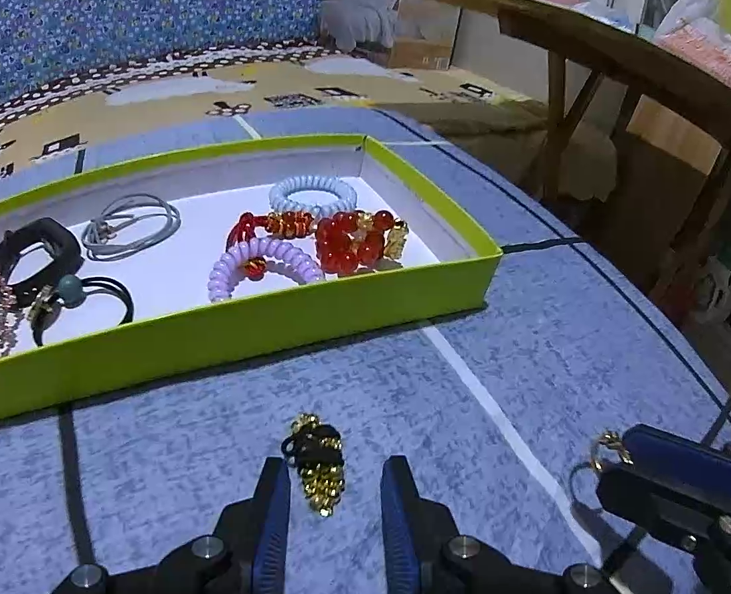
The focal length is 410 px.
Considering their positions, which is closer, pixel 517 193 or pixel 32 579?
pixel 32 579

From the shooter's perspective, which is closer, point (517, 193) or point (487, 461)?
point (487, 461)

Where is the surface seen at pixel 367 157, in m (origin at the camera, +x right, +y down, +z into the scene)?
(0.003, -0.099, 0.276)

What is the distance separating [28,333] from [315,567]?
16.2 centimetres

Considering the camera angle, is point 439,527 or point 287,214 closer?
point 439,527

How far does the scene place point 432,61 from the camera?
47.67 inches

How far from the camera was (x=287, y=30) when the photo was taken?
4.093ft

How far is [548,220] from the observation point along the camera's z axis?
29.3 centimetres

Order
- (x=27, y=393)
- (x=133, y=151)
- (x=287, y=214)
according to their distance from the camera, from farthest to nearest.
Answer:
(x=133, y=151) → (x=287, y=214) → (x=27, y=393)

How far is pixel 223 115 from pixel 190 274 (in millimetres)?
535

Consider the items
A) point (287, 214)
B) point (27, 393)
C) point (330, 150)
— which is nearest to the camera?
point (27, 393)

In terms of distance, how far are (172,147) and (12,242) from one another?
0.542 feet

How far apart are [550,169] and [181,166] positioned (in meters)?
0.798

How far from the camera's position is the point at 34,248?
0.617 ft

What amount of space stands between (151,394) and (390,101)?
2.569ft

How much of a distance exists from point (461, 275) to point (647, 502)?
11.6 centimetres

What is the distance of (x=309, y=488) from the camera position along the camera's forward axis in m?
0.116

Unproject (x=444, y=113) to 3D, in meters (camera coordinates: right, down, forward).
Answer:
(0.151, -0.347, 0.706)

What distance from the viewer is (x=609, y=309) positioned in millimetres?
221

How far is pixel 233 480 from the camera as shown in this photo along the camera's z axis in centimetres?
11.4

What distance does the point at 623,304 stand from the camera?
23.0 cm

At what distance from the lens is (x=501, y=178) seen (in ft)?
1.122

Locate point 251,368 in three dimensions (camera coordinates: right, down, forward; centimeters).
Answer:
(-4.3, 2.6, 14.9)
